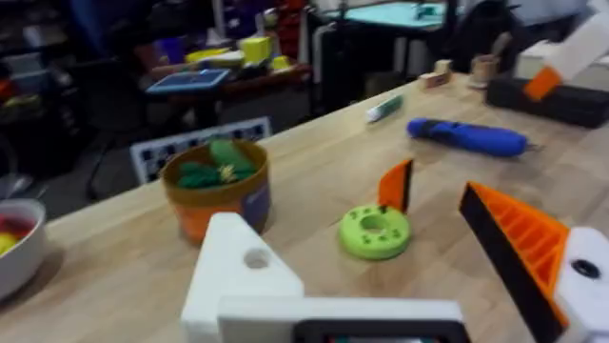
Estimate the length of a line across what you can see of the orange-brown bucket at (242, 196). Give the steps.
Physical span ≈ 12.3 cm
Endpoints: (169, 200), (267, 181)
Span in pixels = √((267 − 169)² + (200 − 181)²) = 100 px
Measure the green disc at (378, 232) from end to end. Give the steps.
Physical span ≈ 8.5 cm
Endpoints: (340, 232), (409, 232)
Span in pixels = 409 − 340 = 69 px
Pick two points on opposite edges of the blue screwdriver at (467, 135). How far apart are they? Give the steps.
Physical span ≈ 4.4 cm
Endpoints: (465, 148), (469, 124)
Span in pixels = √((469 − 465)² + (148 − 124)²) = 24 px
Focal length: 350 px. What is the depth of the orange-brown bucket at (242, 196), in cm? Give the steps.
Distance = focal length × physical span ÷ span in pixels = 350 × 12.3 ÷ 100 = 43.0 cm
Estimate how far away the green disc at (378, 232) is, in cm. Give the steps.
Distance = focal length × physical span ÷ span in pixels = 350 × 8.5 ÷ 69 = 43.1 cm
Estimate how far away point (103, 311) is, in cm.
39.1
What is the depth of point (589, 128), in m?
0.664
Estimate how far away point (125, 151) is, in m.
2.819
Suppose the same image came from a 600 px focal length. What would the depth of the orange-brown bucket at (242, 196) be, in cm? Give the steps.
Distance = focal length × physical span ÷ span in pixels = 600 × 12.3 ÷ 100 = 73.8 cm
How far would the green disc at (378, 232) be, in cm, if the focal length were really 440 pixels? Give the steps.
Distance = focal length × physical span ÷ span in pixels = 440 × 8.5 ÷ 69 = 54.2 cm
